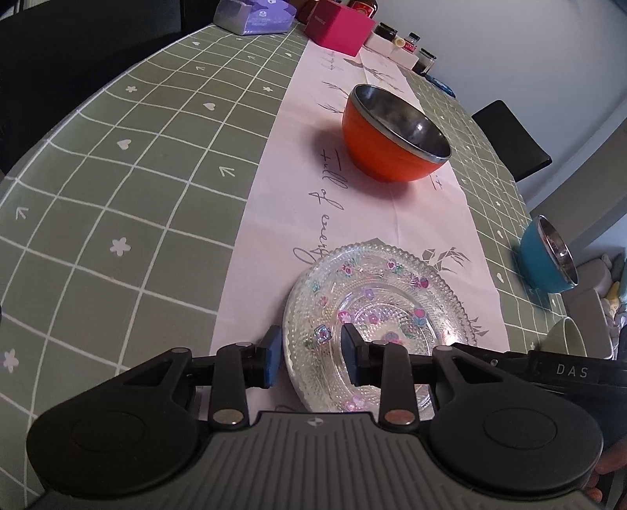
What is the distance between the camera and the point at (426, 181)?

361 mm

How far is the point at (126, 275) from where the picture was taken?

150 mm

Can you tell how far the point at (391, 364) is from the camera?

87 mm

